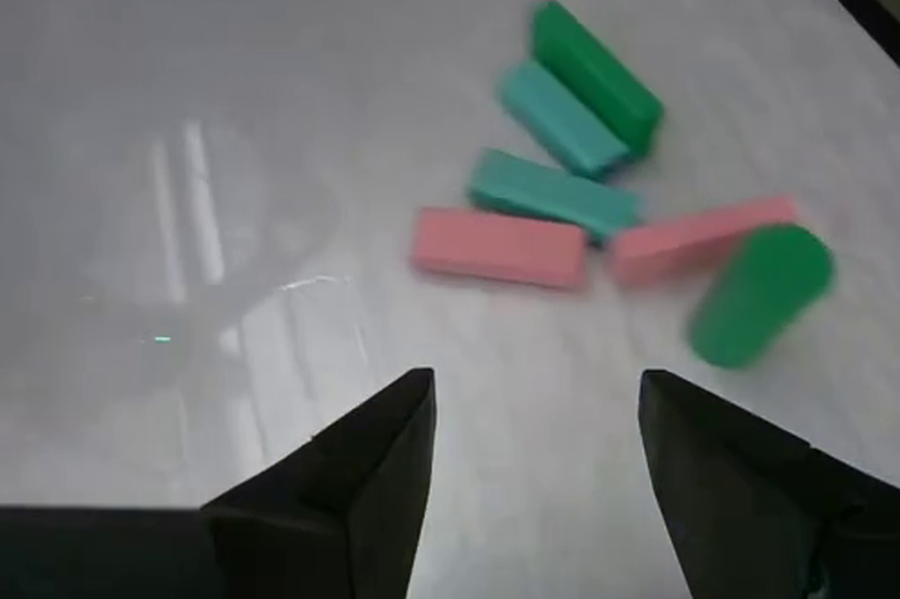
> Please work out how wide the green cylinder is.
approx. 0.028 m
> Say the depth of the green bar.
approx. 0.271 m
